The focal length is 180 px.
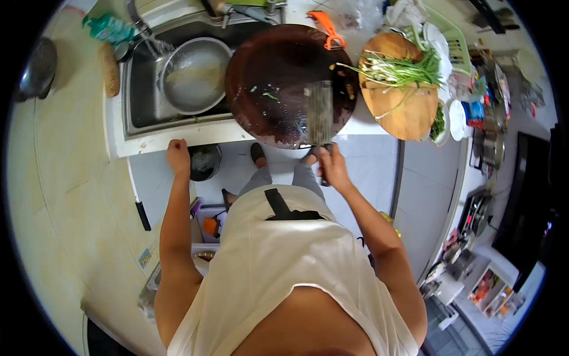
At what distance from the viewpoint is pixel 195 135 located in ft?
1.682

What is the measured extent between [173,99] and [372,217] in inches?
30.01

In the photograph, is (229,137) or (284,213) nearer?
(284,213)

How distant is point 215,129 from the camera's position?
51.8 centimetres

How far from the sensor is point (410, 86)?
0.373 metres

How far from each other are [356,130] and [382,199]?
1.298 meters

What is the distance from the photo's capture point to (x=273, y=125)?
49.5cm

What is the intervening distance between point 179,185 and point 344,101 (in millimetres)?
516

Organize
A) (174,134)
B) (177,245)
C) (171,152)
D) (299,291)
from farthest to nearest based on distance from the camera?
(174,134) → (171,152) → (177,245) → (299,291)

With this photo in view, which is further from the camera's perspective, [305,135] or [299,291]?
[305,135]

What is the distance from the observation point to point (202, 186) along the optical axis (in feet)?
4.384

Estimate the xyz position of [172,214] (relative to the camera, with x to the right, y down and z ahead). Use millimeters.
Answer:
(-280, 115, 379)

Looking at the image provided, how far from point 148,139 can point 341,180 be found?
0.640m

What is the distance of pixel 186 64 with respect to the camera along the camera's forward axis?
0.542m

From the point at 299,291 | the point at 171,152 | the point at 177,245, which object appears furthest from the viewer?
the point at 171,152

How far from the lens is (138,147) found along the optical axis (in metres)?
0.500

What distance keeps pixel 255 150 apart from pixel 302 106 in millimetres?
845

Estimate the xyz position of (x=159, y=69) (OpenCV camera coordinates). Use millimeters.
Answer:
(-563, -444, 578)

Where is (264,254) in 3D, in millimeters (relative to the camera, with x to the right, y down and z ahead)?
(-31, 134, 261)

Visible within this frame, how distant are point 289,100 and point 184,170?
1.134 ft

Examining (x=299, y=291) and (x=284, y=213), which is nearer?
(x=299, y=291)

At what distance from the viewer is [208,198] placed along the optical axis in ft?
4.455

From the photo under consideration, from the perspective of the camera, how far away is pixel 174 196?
1.322ft
